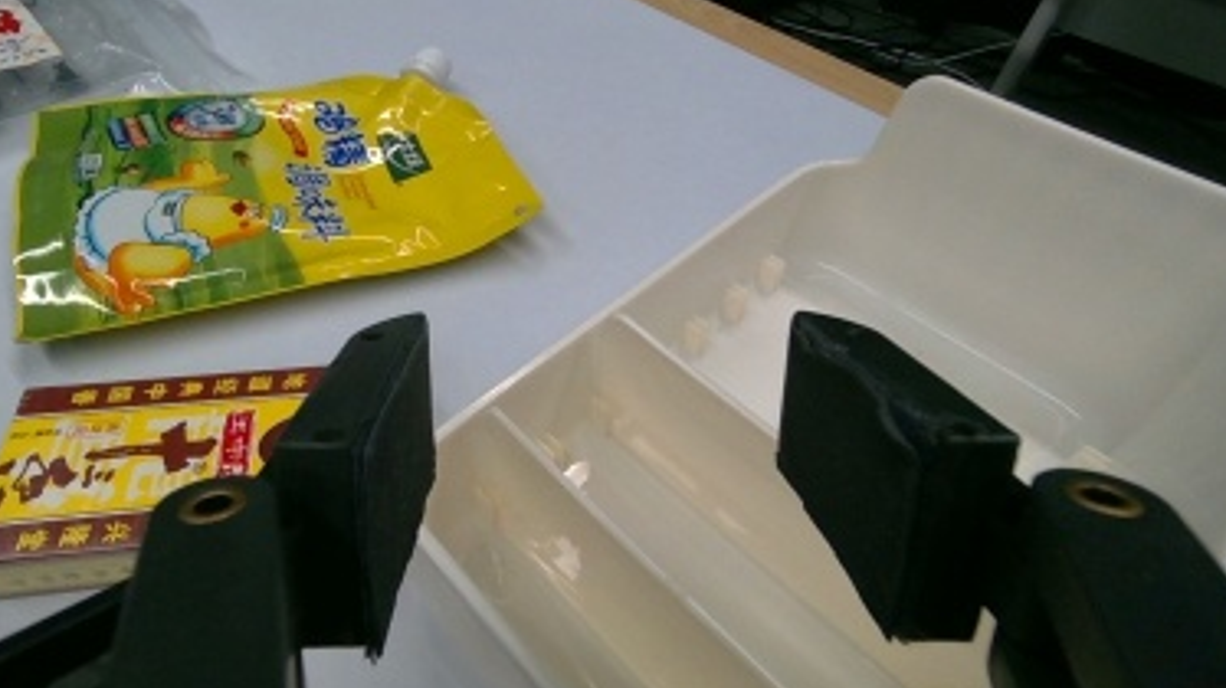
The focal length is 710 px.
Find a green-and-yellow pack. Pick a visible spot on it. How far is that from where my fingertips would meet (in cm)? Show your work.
Where the fingertips would meet: pixel (602, 369), depth ≈ 11.2 cm
Green-and-yellow pack: pixel (208, 201), depth ≈ 29.0 cm
Forward = object depth - fingertip depth = 29.0 - 11.2 = 17.8 cm
Right of the fingertips ≈ -14.7 cm
Down from the fingertips ≈ -5.6 cm
Total distance = √(forward² + right² + down²) = √(17.8² + (-14.7)² + (-5.6)²) = 23.8 cm
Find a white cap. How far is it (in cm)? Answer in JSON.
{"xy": [427, 63], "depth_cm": 36.5}
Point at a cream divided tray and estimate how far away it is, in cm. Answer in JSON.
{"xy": [1030, 253], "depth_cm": 24.2}
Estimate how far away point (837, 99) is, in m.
0.399
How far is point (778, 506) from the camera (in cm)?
19.5
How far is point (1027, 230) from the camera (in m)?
0.239
